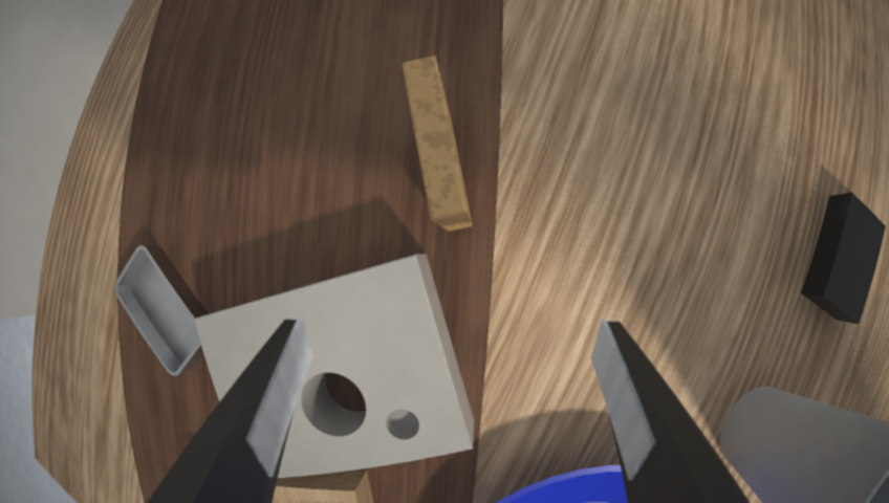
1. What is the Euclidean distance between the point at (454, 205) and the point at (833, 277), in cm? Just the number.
19
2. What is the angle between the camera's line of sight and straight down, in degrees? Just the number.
5
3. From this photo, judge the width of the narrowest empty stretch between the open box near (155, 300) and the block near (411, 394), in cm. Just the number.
1
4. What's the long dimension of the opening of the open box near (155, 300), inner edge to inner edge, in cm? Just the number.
6
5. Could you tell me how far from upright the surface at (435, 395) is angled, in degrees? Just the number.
90
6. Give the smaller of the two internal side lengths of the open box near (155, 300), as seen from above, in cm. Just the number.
3
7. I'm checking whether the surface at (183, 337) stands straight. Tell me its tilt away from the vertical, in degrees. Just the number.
90
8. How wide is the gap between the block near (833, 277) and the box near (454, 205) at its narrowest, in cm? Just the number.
18
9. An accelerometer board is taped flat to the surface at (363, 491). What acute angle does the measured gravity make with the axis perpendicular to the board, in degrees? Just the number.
90
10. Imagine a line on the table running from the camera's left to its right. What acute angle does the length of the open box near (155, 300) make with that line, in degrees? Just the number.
45
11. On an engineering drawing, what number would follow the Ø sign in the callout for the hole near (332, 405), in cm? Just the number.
3
